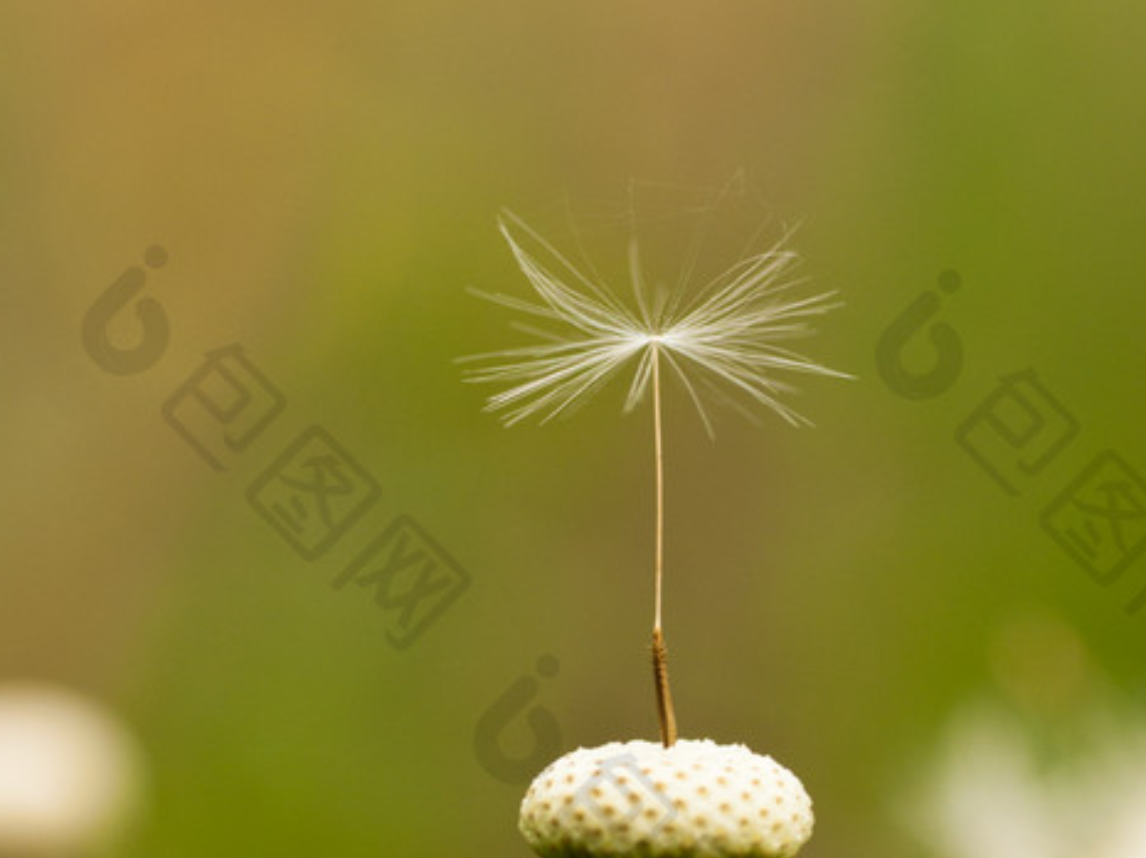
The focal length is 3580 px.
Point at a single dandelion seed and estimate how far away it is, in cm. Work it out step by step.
Location: (644, 348)
Edge pixels: (464, 361), (846, 380)
Apparent size = √((846 - 464)² + (380 - 361)²) = 382 px
Physical size ≈ 1.2 cm
Depth = focal length · physical size / apparent size = 3580 · 1.2 / 382 = 11.2 cm
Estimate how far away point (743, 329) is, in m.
0.110
